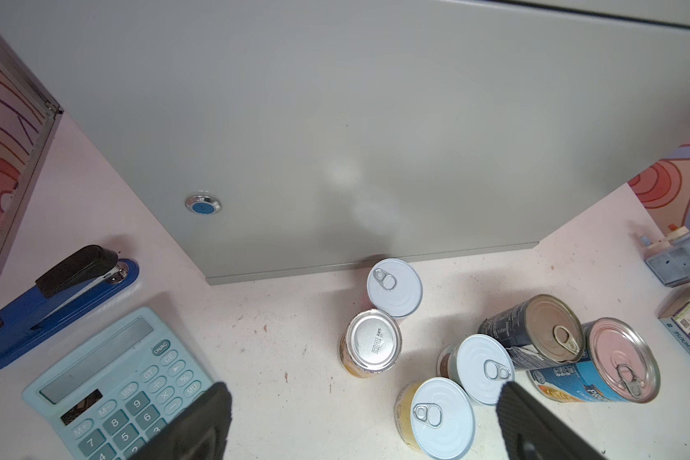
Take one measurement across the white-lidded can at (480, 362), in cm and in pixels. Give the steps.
Real size: about 7.4 cm
Edge pixels: (461, 386), (498, 341)
Size in the image = sqrt((498 - 461)^2 + (386 - 341)^2) = 58 px
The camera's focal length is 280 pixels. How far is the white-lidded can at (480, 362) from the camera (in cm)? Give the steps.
Depth = focal length * real size / size in the image = 280 * 7.4 / 58 = 35.7 cm
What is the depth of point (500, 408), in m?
0.09
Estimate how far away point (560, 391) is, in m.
0.36
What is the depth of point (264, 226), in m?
0.28
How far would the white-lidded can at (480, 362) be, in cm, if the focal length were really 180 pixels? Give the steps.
Depth = focal length * real size / size in the image = 180 * 7.4 / 58 = 23.0 cm
